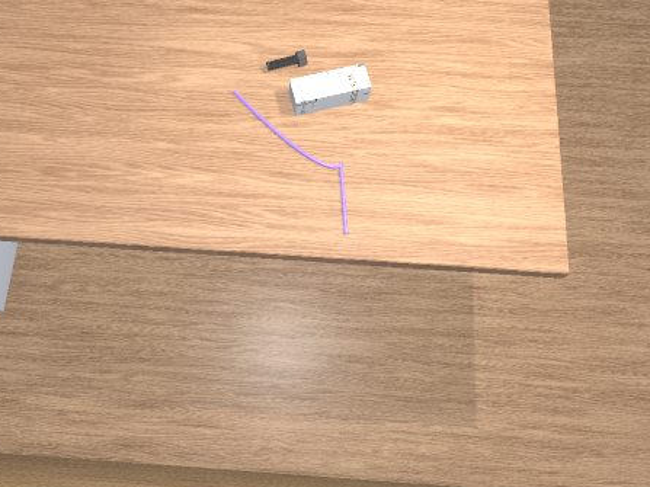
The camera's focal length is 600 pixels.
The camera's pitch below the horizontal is 71 degrees.
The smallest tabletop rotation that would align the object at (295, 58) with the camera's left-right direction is 17 degrees.
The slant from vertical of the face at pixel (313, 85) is 90 degrees.
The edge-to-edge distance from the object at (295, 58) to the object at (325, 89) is 3.8cm.
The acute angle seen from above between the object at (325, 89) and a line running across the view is 15 degrees.
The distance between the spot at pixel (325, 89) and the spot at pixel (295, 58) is 9.0cm.
